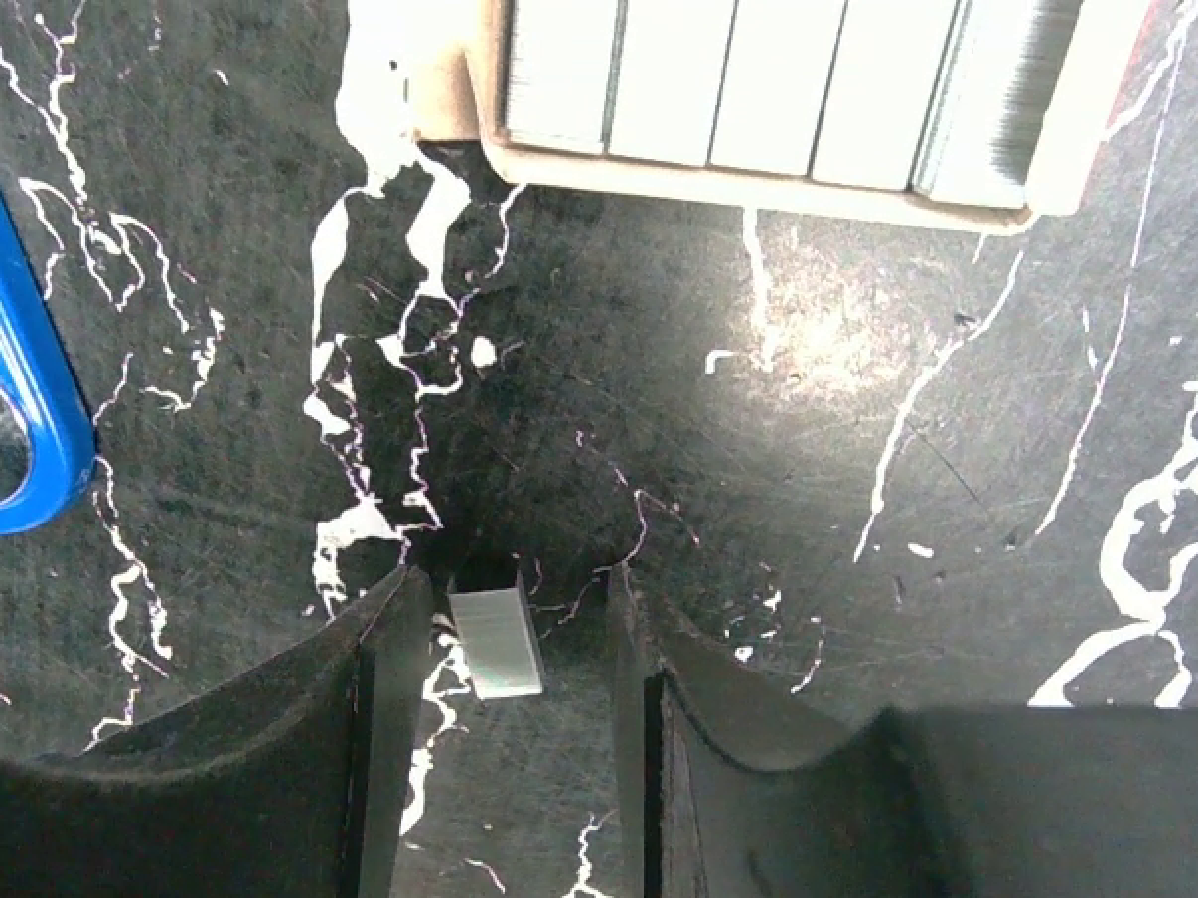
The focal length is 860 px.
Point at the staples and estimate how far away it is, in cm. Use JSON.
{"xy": [767, 82], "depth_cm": 10.6}
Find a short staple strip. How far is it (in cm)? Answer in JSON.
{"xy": [495, 640], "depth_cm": 15.1}
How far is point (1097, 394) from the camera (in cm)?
12.9
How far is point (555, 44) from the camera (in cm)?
10.5
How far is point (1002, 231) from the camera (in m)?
0.106
